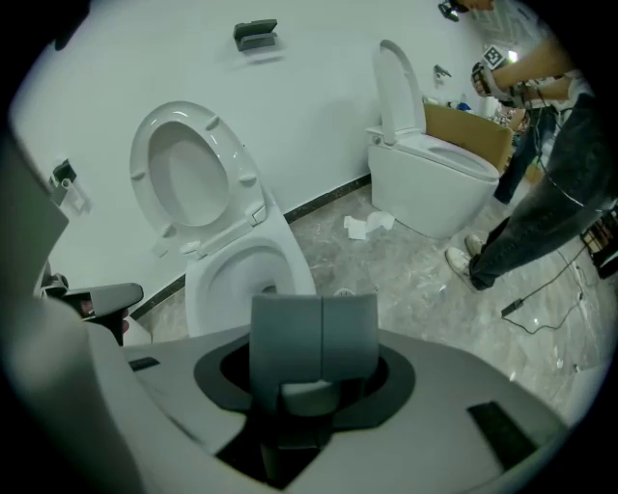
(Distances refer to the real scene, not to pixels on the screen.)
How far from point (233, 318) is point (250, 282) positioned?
15.4 cm

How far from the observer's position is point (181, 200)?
1.147 ft

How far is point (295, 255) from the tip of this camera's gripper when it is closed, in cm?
24.2

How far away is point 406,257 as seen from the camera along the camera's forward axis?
66.5 centimetres

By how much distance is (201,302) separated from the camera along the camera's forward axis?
332 mm

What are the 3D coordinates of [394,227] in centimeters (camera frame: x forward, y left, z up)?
(79.2, -51.5, 11.7)

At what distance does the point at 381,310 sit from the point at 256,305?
0.636 m

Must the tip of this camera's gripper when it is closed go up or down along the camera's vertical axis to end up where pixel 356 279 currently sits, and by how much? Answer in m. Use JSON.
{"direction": "down", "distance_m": 0.102}

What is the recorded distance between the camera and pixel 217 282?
42.8cm

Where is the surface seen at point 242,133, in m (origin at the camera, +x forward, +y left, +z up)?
(0.544, 0.304, 0.528)

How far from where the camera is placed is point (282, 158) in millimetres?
718

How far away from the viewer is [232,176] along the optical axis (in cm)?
34.8

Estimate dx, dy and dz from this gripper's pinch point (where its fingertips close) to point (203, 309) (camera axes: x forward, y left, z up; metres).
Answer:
(0.217, 0.274, -0.115)

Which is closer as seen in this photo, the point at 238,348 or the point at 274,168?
the point at 238,348

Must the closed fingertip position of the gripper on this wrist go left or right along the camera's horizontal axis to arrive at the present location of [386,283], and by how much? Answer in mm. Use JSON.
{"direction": "right", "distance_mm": 370}

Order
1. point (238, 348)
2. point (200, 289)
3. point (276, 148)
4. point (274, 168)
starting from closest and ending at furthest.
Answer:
point (238, 348) < point (200, 289) < point (276, 148) < point (274, 168)

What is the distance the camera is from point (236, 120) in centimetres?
48.9

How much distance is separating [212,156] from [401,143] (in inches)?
29.85

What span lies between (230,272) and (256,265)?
0.097 meters

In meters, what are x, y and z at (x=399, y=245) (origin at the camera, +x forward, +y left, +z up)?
(0.714, -0.493, 0.007)

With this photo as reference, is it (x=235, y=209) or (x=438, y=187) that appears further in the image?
(x=438, y=187)

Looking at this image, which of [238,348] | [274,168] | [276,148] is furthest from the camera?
[274,168]

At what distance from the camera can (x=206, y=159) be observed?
0.334m

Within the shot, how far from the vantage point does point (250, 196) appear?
40.7 centimetres

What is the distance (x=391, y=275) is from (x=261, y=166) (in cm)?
85.6

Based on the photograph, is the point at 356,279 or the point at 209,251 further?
the point at 356,279

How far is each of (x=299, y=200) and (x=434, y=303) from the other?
3.099 ft
